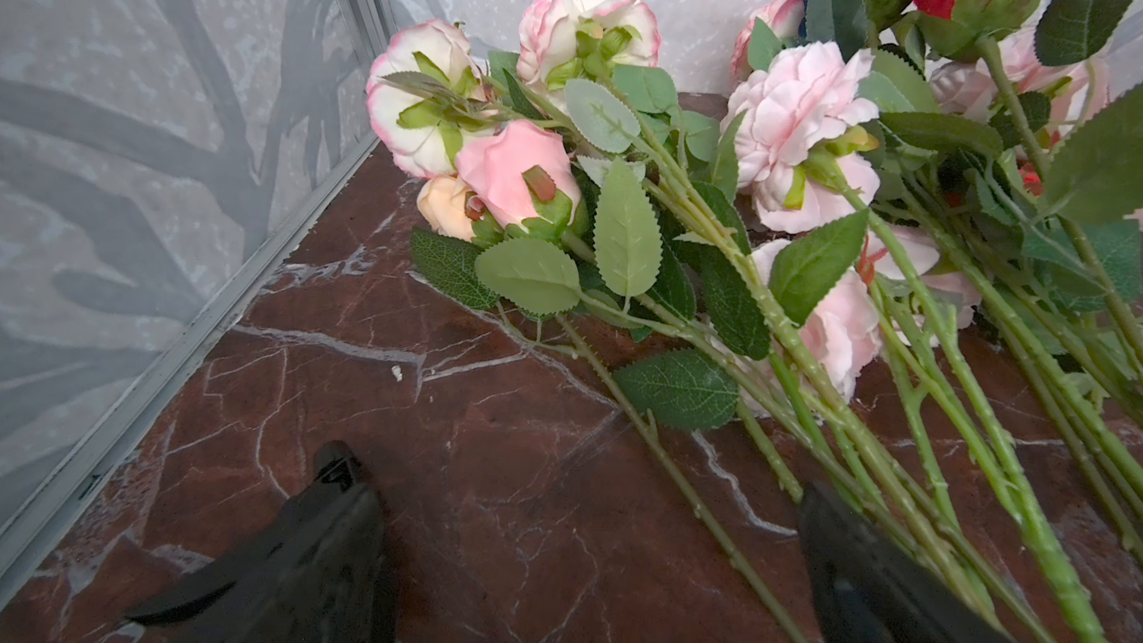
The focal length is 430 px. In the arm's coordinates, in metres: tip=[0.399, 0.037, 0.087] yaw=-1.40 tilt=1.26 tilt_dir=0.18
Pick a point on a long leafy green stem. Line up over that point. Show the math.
Long leafy green stem: pixel (588, 354)
Where the gripper would land: (588, 590)
Gap right in the picture ≈ 0.001 m
Gap up in the picture ≈ 0.085 m
Picture right, in the arm's axes = (cos(yaw), sin(yaw)) = (cos(-1.40), sin(-1.40)) = (0.170, -0.985)
Picture up, in the arm's axes = (-sin(yaw), cos(yaw)) = (0.985, 0.170)
Move = gap right × picture right + gap up × picture up = 0.001 × (0.170, -0.985) + 0.085 × (0.985, 0.170) = (0.084, 0.013) m
Goal = tip + move = (0.399, 0.037) + (0.084, 0.013) = (0.483, 0.050) m
Length of the move = √(0.084² + 0.013²) = 0.085 m
Lined up already (within 0.02 m)? 0.085 ≥ 0.02, so no
